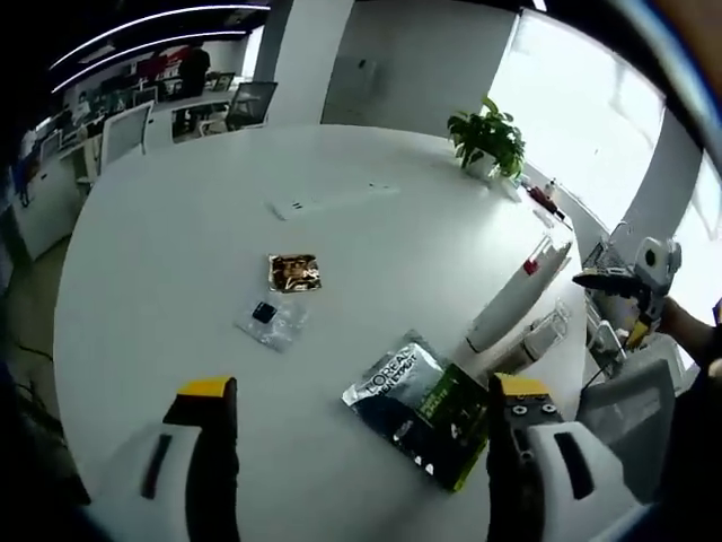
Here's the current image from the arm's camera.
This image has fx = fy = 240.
As seen in the frame, should the small gold packet be carried up or down to reach the green-and-silver sachet?
down

Someone wants to drag the small gold packet to the green-and-silver sachet. Do they drag it right or left in the picture?
right

Horizontal direction for moving the small gold packet to the potted plant? (left/right)
right

Does the small gold packet come in wider than 2 inches? Answer yes or no.
yes

With respect to the picture, does the green-and-silver sachet head down or up to reach the potted plant?
up

When the green-and-silver sachet is the comparison point, does the potted plant sit farther from the camera or closer to it?
farther

